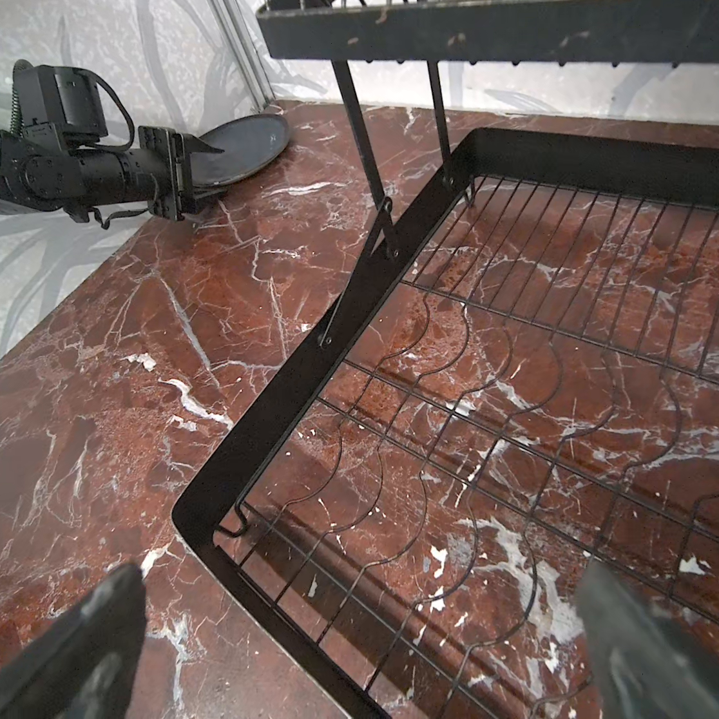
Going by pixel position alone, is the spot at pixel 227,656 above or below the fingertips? below
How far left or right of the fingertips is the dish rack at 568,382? 6.1 in right
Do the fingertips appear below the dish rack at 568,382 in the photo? yes
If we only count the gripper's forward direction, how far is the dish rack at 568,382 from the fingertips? approximately 8.5 in
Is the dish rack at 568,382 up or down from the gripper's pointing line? down
